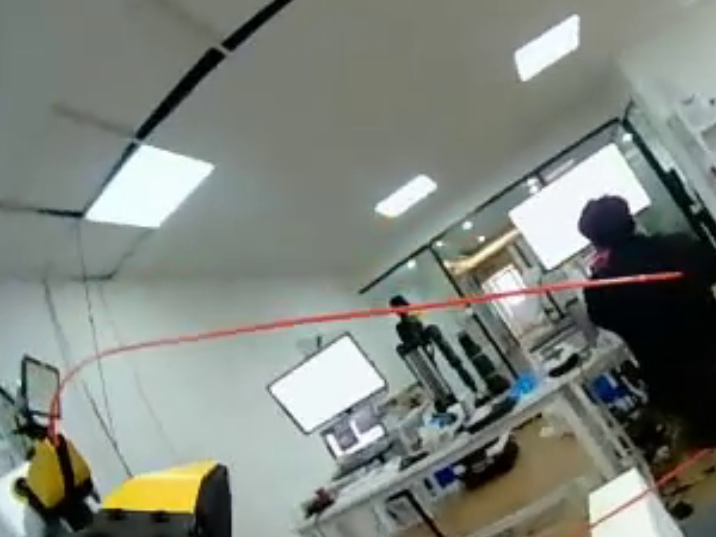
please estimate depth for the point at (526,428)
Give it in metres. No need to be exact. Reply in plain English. Seen from the camera, the point at (526,428) lies at a depth of 4.52 metres.
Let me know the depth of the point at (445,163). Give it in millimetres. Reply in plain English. The range from the camera to the point at (445,163) is 4814 millimetres.
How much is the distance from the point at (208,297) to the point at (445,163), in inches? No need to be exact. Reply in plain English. Measured in 3D, the distance from the point at (208,297) to the point at (445,163) is 101 inches.
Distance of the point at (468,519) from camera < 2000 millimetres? No
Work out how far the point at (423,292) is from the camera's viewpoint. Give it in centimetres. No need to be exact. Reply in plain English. From the viewpoint of this photo, the point at (423,292) is 536 centimetres away.
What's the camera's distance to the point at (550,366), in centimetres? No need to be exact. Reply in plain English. Looking through the camera, the point at (550,366) is about 189 centimetres away.
